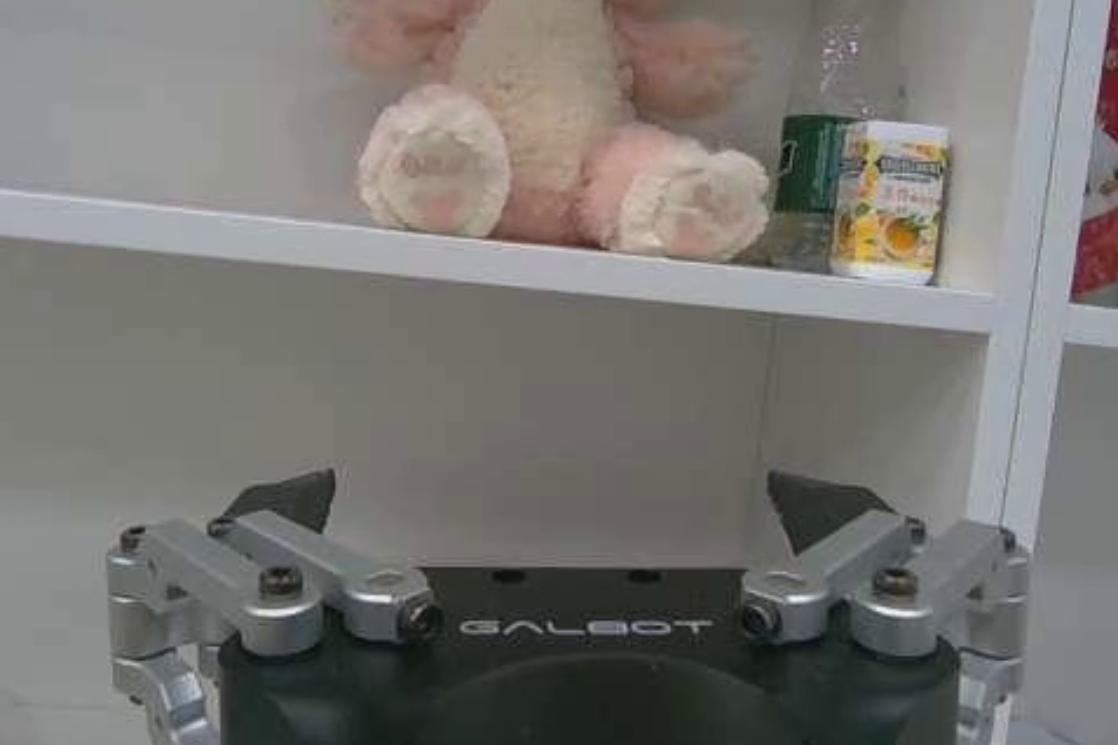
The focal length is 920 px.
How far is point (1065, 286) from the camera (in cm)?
42.1
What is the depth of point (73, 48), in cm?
58.8
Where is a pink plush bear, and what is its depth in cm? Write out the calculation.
Location: (528, 31)
Opposite edges: (369, 69), (689, 21)
Size in the image = sqrt((689 - 369)^2 + (69 - 21)^2) = 324 px
Physical size: about 19.0 cm
Distance = focal length * physical size / size in the image = 920 * 19.0 / 324 = 54.0 cm
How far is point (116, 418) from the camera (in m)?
0.607
